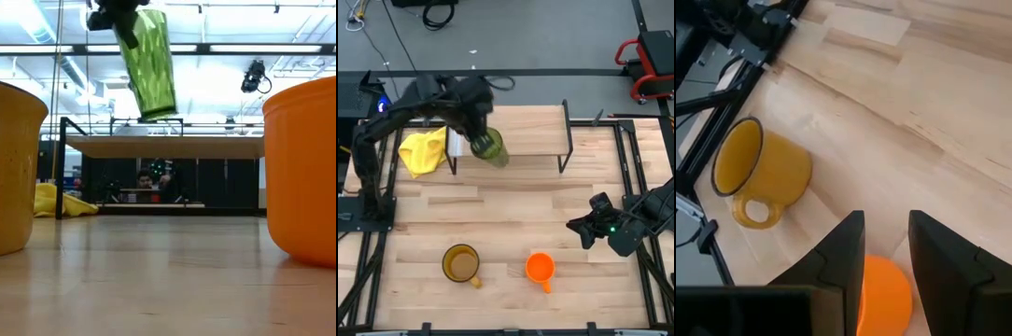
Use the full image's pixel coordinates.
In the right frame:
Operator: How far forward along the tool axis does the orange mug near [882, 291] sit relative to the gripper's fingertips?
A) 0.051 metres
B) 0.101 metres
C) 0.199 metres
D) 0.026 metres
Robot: B
